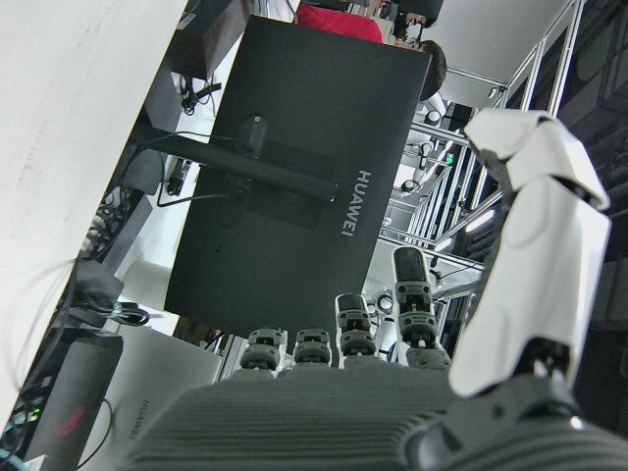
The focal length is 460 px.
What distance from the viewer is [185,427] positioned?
9.5cm

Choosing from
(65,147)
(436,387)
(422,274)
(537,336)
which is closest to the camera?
(537,336)

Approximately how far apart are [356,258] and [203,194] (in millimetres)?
277

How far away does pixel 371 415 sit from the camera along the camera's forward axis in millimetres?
92

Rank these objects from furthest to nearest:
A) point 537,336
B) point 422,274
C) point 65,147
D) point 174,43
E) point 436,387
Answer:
1. point 174,43
2. point 65,147
3. point 422,274
4. point 436,387
5. point 537,336

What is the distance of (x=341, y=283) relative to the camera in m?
0.725

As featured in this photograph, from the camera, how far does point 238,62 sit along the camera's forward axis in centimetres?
77.6

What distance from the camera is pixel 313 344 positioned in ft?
0.719

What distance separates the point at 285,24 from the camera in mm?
774

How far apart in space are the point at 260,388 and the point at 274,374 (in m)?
0.049

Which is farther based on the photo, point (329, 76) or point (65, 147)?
point (329, 76)

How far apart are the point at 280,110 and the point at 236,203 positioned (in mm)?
170

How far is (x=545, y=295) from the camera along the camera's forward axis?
78 mm

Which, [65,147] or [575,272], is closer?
[575,272]

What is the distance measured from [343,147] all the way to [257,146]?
0.143m

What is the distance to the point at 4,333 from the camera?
1.507 feet

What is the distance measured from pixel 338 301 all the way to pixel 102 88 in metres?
0.401

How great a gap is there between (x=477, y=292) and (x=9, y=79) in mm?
426

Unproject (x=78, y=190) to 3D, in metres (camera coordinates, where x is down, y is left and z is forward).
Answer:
(-0.053, 0.263, 0.506)

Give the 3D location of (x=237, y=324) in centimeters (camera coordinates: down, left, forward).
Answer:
(14.1, 12.7, 75.0)

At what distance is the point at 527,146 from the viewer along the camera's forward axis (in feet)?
0.312

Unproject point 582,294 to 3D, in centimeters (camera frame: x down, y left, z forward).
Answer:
(1.0, -4.7, 8.0)

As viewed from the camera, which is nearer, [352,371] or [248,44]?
[352,371]
